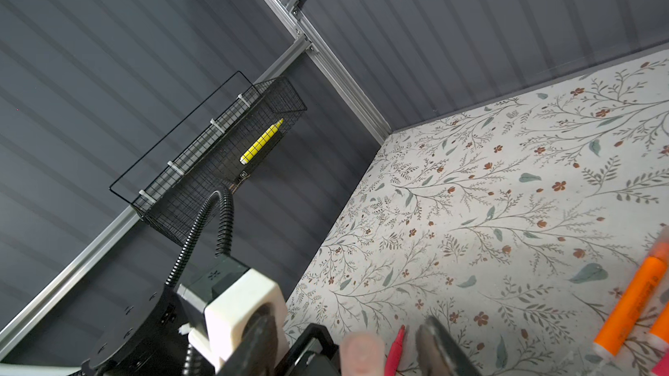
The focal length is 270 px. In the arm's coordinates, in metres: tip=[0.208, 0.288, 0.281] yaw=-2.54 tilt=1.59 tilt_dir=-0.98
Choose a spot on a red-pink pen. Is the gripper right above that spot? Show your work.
Red-pink pen: at (394, 356)
Going straight down, the gripper lands at: (366, 349)
Offset right in the picture ≈ -0.128 m, after correcting for the viewing angle (in raw pixels, the point is right of the landing spot)
Offset up in the picture ≈ 0.169 m, after correcting for the viewing angle (in raw pixels, the point is below the landing spot)
Picture right, in the arm's axes = (cos(yaw), sin(yaw)) = (cos(-2.54), sin(-2.54)) = (-0.824, -0.566)
Picture up, in the arm's axes = (-sin(yaw), cos(yaw)) = (0.566, -0.824)
Move = offset right × picture right + offset up × picture up = -0.128 × (-0.824, -0.566) + 0.169 × (0.566, -0.824) = (0.201, -0.067) m
Goal = tip + move = (0.208, 0.288) + (0.201, -0.067) = (0.409, 0.221) m
Length of the move = √(0.201² + (-0.067)²) = 0.212 m
Lined up (within 0.02 m)? 0.212 ≥ 0.02, so no
